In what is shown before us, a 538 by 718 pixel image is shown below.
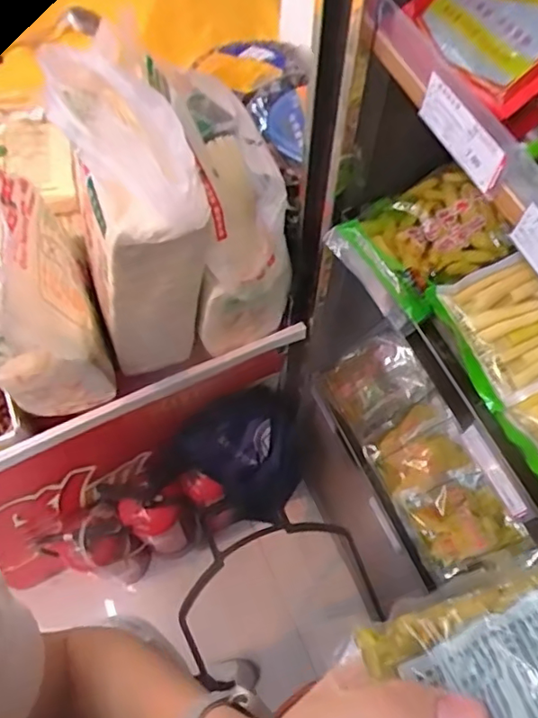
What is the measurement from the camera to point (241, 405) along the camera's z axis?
3.665ft

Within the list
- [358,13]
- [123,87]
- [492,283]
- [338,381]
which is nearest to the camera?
[358,13]

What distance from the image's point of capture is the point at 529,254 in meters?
0.399

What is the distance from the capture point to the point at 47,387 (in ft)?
2.595

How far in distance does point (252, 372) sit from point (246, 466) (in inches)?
7.96

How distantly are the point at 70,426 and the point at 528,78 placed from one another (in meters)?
0.737

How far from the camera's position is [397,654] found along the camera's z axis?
203 millimetres

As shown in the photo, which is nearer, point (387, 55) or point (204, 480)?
point (387, 55)

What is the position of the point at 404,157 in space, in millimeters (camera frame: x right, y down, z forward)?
(146, -216, 607)

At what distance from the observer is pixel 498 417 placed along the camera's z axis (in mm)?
555

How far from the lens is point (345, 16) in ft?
1.562

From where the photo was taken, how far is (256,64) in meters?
1.004

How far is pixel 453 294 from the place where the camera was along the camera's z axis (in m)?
0.603

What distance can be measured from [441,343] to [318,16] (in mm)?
332

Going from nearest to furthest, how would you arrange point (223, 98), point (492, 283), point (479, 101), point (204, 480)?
point (479, 101) → point (492, 283) → point (223, 98) → point (204, 480)

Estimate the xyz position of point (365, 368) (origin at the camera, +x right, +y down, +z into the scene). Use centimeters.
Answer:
(17.9, 1.8, 104.8)

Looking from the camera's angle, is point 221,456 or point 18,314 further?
point 221,456

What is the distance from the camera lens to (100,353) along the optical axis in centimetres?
81.2

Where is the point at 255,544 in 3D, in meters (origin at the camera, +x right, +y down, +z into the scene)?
(-0.023, 0.334, 1.016)

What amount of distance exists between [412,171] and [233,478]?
2.267ft

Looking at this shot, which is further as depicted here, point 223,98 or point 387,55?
point 223,98

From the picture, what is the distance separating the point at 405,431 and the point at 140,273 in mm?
559

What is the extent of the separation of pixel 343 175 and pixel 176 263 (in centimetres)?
21.5
